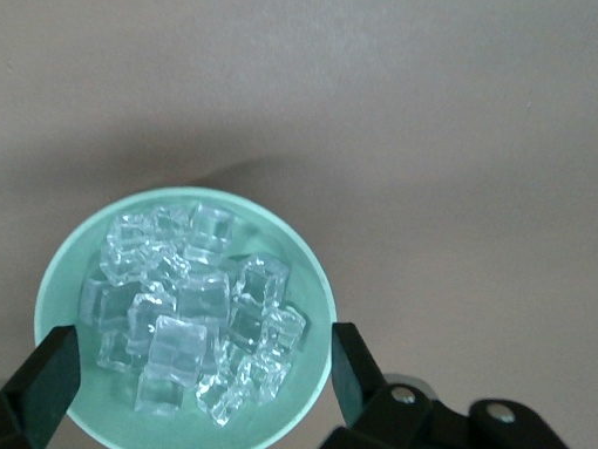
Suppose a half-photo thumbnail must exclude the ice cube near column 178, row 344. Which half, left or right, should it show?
right
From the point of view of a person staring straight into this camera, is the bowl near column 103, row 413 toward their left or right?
right
